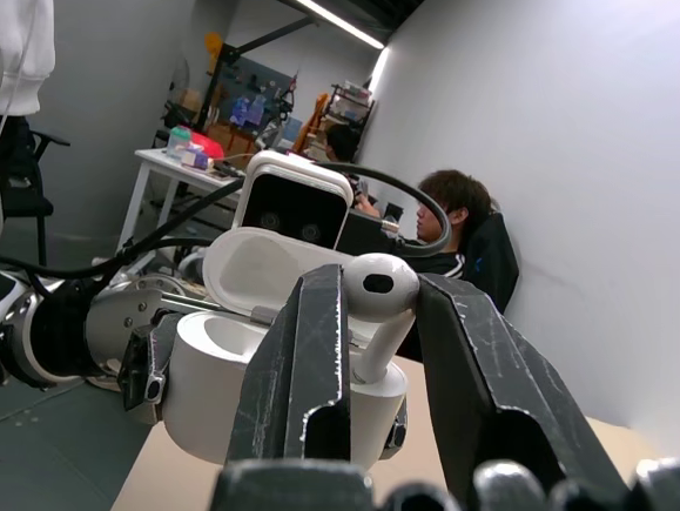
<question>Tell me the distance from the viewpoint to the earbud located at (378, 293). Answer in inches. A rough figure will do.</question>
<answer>4 inches</answer>
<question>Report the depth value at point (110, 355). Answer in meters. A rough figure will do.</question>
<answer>0.27 meters</answer>
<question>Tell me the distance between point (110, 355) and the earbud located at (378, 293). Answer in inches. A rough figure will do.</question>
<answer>9 inches</answer>
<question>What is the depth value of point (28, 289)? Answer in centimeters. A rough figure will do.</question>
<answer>30 centimeters</answer>
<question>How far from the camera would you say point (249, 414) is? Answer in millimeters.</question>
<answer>60 millimeters</answer>
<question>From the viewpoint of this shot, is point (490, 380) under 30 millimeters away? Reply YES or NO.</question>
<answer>NO</answer>
